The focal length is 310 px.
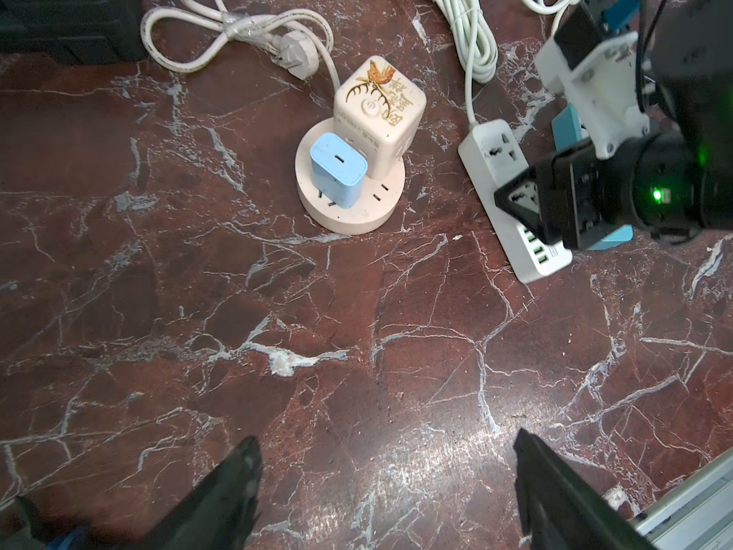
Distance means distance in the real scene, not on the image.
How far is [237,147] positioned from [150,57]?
11.4cm

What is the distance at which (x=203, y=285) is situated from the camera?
27.5cm

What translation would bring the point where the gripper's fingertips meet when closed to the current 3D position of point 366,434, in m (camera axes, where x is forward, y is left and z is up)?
(0.174, 0.006, -0.080)

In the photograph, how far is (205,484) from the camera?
0.077m

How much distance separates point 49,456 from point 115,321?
94 millimetres

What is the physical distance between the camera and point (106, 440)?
24.5 cm

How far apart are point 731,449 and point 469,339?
33.4 cm

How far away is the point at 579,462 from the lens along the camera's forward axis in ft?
0.950

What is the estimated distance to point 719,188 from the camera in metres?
0.146

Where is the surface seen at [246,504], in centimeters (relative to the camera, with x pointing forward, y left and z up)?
(8.8, 3.3, -6.0)

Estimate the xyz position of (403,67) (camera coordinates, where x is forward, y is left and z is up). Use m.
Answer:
(0.348, -0.043, 0.222)

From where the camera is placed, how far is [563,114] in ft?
1.129

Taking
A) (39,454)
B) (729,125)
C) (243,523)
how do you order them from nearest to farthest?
(243,523) < (729,125) < (39,454)

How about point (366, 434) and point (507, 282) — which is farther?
point (507, 282)

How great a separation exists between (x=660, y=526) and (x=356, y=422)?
0.327 m

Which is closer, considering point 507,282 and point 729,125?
point 729,125

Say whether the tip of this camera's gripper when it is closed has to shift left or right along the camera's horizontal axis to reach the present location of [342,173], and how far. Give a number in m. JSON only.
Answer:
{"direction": "left", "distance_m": 0.025}

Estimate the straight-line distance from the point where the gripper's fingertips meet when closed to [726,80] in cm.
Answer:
17.2

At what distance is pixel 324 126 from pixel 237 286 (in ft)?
0.512

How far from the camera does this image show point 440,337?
295 mm

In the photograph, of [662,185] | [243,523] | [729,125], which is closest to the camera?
[243,523]

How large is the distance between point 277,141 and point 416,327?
0.217 meters

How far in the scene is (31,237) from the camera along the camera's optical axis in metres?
0.264

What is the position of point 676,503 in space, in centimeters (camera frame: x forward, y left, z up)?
(29.4, -32.2, -22.2)

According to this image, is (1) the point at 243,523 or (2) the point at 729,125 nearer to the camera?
(1) the point at 243,523

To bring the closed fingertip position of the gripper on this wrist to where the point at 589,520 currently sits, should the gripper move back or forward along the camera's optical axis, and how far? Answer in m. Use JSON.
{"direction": "back", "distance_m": 0.035}

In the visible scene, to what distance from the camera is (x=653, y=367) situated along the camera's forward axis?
321 millimetres
